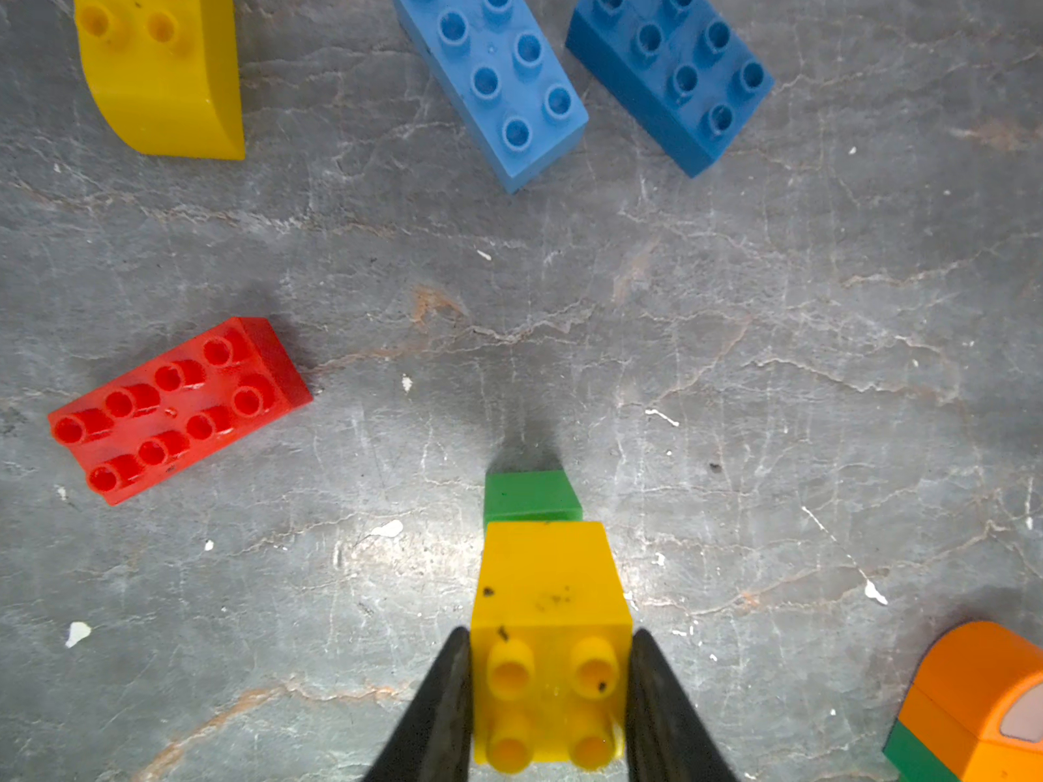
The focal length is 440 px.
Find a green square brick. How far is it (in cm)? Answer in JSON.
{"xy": [523, 495], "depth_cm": 15.1}
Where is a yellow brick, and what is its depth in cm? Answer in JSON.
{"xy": [553, 625], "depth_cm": 8.3}
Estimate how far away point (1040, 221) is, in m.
0.188
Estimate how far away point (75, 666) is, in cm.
16.2
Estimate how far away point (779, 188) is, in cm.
17.0
